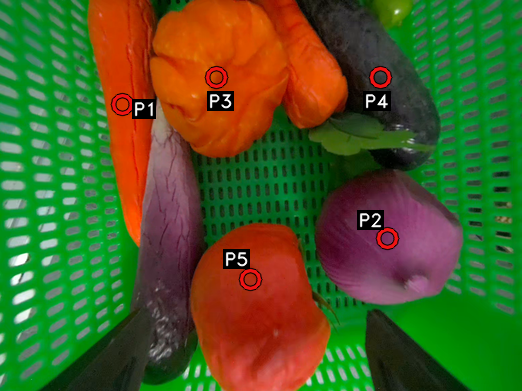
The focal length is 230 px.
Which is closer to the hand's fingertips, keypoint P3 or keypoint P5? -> keypoint P5
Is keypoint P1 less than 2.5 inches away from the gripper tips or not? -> No.
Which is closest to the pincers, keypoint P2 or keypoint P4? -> keypoint P2
